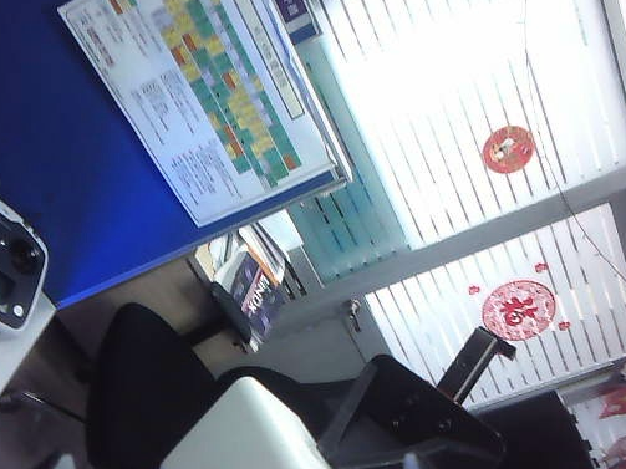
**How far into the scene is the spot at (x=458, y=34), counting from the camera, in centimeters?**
179.4 cm

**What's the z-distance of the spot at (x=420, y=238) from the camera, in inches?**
81.7 in

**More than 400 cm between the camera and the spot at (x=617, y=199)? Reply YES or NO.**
NO

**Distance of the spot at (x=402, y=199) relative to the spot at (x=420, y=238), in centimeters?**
16.7 cm

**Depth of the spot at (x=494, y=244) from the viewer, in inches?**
82.1 in

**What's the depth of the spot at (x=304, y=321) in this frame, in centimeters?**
223.1 cm

